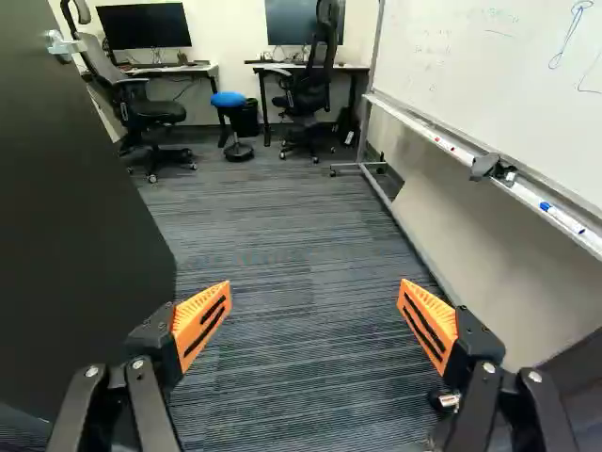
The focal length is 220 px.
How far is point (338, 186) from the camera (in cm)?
198.8
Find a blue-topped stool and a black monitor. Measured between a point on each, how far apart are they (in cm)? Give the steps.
Blue-topped stool: at (235, 105), depth ≈ 201.4 cm
Black monitor: at (147, 25), depth ≈ 213.9 cm
Difference across the image ≈ 129.6 cm
Depth difference = 213.9 − 201.4 = 12.5 cm
Distance = √(difference across the image² + depth difference²) = √(129.6² + 12.5²) = 130.2 cm
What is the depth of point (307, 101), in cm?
207.1
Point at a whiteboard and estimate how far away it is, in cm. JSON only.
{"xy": [504, 71], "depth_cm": 69.8}
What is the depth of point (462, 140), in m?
0.894
